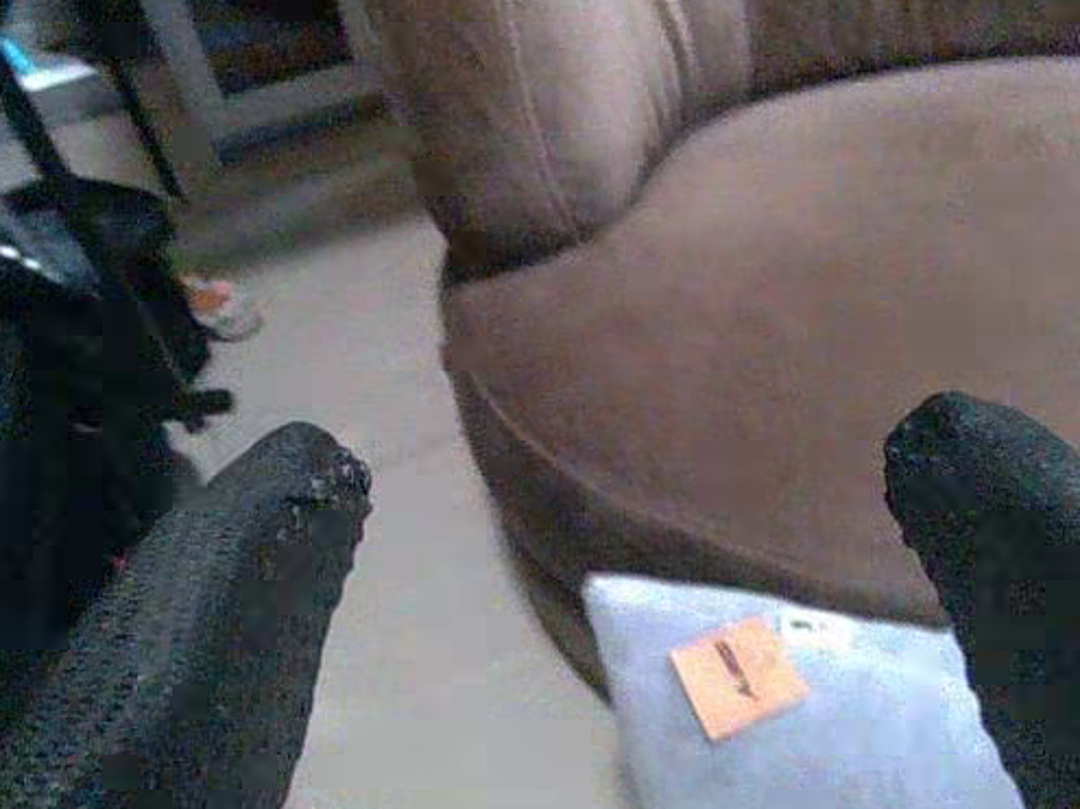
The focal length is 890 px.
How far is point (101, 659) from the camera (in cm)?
6.3
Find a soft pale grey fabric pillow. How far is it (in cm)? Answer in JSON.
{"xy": [865, 807], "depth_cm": 37.8}
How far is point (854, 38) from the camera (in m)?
0.76
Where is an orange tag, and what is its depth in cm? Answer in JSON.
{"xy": [738, 677], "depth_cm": 41.7}
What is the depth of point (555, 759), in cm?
77.1
